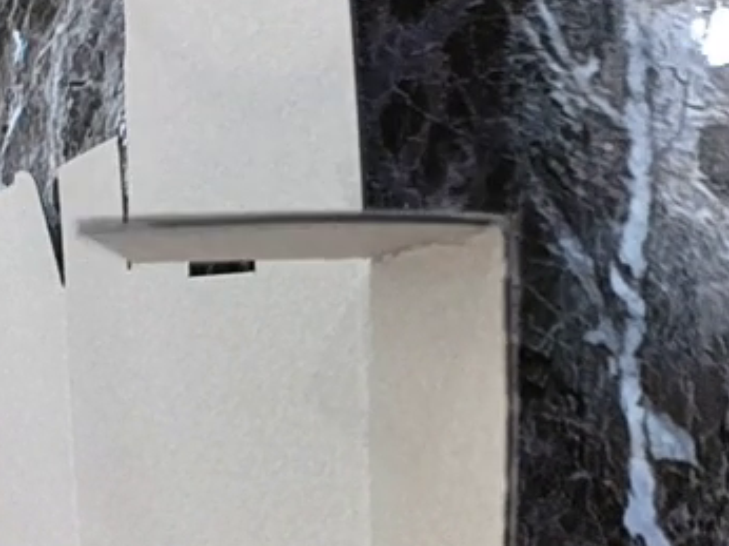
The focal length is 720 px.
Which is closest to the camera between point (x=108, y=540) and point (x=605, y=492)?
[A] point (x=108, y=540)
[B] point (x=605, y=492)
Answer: [B]
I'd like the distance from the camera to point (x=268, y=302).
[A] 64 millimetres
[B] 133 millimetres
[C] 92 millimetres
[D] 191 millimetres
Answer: [D]
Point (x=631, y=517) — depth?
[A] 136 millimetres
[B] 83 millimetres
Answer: [A]
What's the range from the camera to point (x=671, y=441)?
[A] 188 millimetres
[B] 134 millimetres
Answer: [B]
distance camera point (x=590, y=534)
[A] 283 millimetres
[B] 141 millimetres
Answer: [B]
